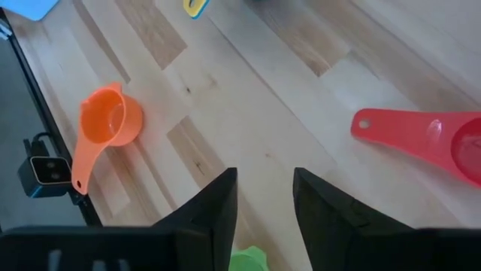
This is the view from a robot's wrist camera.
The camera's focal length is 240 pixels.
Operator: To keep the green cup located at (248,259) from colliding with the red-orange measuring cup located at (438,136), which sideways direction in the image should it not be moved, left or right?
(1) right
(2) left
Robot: 1
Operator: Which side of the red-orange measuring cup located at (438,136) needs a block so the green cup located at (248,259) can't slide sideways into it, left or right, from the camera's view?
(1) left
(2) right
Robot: 1
